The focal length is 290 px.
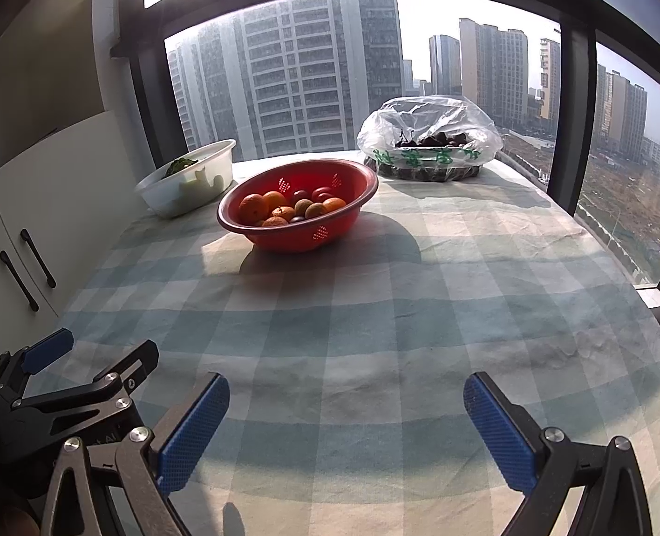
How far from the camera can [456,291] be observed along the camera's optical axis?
24.0 centimetres

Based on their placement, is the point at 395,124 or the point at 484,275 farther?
the point at 395,124

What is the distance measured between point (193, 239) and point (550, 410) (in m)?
0.465

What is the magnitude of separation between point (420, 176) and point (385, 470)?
1.399 feet

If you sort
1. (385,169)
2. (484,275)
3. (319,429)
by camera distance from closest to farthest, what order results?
(319,429) < (484,275) < (385,169)

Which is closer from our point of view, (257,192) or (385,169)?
(257,192)

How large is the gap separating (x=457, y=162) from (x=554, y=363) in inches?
13.60

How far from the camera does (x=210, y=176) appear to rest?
45.9cm

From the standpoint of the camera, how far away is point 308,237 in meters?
0.288

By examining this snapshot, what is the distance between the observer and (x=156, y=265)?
13.95 inches

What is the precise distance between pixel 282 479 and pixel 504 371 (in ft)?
0.551

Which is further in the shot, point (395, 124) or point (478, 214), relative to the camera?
point (395, 124)

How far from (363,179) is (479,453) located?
1.028 ft

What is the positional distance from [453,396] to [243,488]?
0.149 meters

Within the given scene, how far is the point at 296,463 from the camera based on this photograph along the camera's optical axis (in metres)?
0.144

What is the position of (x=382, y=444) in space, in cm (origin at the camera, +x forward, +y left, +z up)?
(14.7, -3.1, -10.7)

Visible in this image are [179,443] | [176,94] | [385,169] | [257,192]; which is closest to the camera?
[179,443]

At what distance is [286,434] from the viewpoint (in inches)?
6.32

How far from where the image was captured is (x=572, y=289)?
21.3cm

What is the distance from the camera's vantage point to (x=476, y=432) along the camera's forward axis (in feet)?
0.456

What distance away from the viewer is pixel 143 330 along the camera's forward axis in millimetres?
251

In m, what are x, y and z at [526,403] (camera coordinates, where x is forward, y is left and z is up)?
(0.144, -0.134, -0.090)

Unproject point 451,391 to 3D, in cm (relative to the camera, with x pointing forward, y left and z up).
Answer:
(16.5, -8.1, -8.2)
